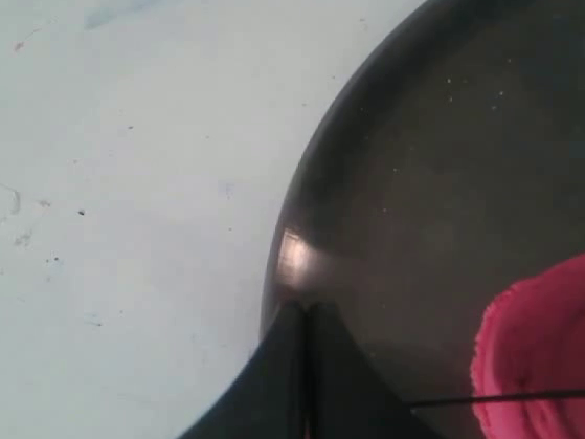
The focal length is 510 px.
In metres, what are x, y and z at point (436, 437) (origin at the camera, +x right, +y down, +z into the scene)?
(0.019, 0.028, 0.068)

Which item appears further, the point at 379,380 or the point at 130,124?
the point at 130,124

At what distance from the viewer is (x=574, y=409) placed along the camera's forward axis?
109 mm

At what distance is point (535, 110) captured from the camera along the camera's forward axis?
0.505 feet

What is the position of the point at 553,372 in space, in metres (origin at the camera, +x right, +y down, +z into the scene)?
(0.056, 0.033, 0.112)

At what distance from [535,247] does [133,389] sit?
0.133 m

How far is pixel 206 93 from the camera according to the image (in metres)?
0.209

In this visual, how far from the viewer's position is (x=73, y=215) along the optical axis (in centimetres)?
20.9

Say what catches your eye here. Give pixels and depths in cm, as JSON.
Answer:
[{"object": "pink dough", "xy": [568, 361], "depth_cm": 11.1}]

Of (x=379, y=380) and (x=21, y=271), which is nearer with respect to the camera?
(x=379, y=380)

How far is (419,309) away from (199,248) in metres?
0.081

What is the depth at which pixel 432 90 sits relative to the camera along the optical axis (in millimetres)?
165

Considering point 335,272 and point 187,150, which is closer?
point 335,272

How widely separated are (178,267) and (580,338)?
0.127 metres

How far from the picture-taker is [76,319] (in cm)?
19.2

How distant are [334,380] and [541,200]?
95 millimetres

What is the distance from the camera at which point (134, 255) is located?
0.193 m

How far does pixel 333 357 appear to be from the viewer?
0.090 m
